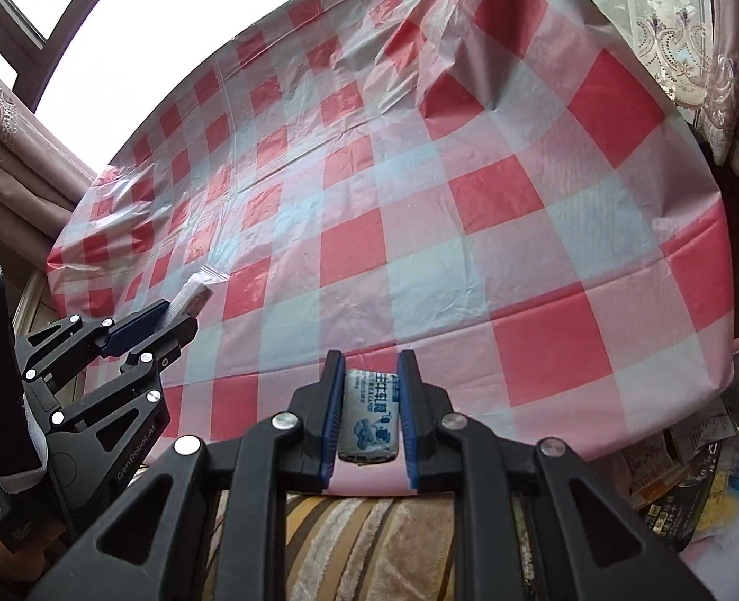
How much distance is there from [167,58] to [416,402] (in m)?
0.93

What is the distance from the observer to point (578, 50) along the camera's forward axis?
126mm

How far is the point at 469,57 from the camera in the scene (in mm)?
205

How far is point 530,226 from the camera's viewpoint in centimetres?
18.1

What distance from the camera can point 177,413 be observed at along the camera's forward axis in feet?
0.88

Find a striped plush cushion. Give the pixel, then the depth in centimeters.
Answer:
(367, 556), 11.6 centimeters

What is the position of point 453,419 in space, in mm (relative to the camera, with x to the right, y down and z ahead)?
(22, 32, 82)

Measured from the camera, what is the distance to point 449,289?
192 millimetres

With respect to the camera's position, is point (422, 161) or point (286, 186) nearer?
point (422, 161)

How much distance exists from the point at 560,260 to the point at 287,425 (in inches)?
6.50

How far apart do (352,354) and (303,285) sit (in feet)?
0.26

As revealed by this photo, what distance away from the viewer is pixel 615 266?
143 millimetres

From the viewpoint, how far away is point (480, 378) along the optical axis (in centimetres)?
16.1

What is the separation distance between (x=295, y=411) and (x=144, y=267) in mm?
549

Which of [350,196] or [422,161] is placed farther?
[350,196]

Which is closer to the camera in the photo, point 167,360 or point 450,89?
point 167,360

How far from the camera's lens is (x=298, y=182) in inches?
12.91

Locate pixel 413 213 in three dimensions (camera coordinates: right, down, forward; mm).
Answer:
(32, -64, 231)
